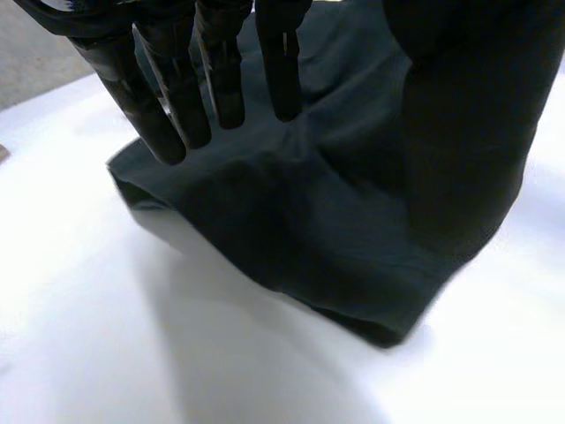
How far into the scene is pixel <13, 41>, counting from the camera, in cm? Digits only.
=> 55.8
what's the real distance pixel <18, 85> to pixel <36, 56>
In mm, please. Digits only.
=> 59
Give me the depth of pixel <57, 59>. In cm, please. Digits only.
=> 60.2
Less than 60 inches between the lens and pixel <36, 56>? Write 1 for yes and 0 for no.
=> 1
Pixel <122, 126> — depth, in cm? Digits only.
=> 40.8
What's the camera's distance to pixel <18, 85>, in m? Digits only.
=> 0.588
